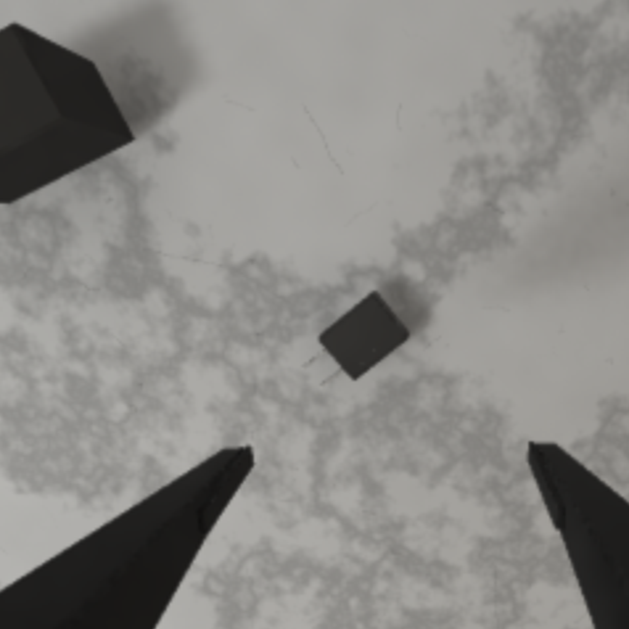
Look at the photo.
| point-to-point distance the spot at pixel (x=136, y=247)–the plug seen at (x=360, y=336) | 11.8 cm |
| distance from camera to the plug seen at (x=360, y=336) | 25.6 cm |
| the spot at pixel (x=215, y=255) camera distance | 28.2 cm |
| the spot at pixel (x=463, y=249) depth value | 25.6 cm |
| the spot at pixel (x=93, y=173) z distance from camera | 28.7 cm |
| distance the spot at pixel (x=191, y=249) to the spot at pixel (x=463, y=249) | 13.2 cm |
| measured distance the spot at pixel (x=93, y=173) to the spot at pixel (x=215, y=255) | 6.5 cm |
